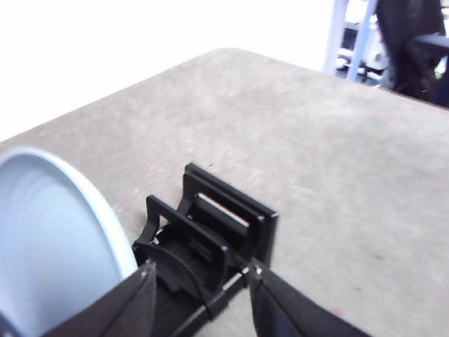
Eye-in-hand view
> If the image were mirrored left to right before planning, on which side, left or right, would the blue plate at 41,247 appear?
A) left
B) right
B
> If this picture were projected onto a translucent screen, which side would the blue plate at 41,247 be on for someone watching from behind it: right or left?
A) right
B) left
A
